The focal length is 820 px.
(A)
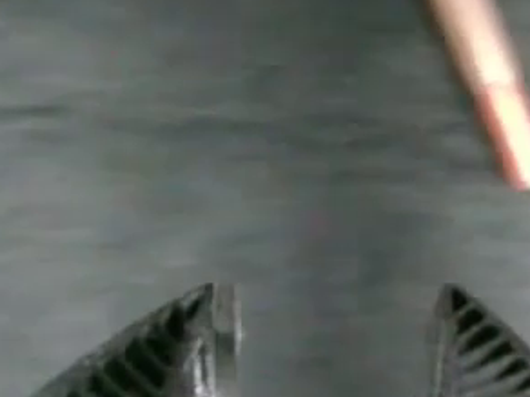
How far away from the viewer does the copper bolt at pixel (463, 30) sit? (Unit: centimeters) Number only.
17.1
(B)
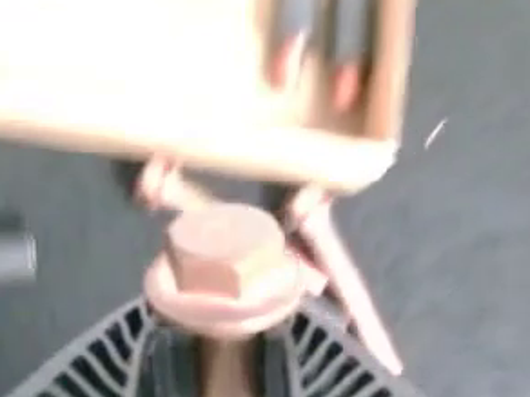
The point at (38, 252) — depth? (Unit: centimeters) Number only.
29.2
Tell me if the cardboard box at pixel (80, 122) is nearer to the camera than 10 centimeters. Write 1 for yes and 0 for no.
0
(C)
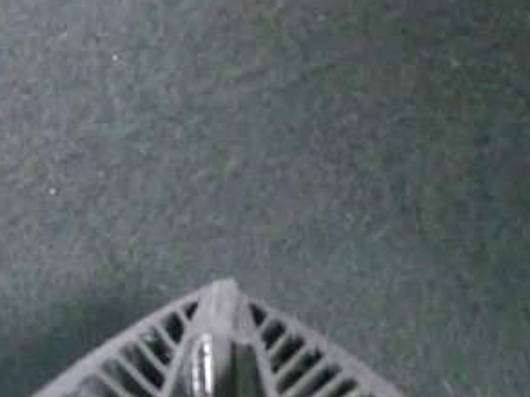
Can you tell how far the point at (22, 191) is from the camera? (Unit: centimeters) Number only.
18.0
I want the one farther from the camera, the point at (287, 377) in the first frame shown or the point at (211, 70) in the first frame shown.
point at (287, 377) in the first frame shown
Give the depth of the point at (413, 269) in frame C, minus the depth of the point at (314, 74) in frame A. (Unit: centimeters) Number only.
-2.4
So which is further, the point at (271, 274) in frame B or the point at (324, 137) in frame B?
point at (324, 137) in frame B
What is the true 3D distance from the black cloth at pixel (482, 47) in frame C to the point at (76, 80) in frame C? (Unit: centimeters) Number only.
9.0
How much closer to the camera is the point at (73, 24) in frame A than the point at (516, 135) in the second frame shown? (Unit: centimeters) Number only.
14.7
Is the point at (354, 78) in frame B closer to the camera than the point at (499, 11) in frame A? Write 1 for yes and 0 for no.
0
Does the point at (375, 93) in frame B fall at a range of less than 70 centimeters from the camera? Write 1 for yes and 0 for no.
1
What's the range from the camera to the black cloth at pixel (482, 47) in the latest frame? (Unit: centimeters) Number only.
17.0
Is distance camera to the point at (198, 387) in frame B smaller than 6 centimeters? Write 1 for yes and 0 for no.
0
